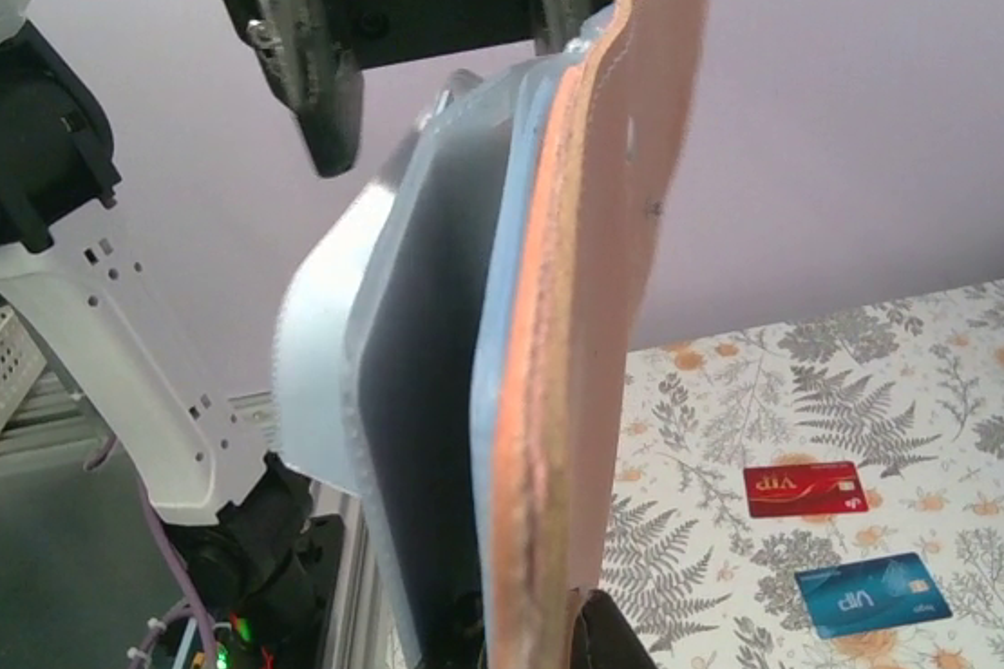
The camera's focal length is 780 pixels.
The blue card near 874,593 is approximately 4.6 centimeters in width.
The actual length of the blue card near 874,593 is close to 8.6 centimeters.
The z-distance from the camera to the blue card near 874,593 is 51.3 centimeters.
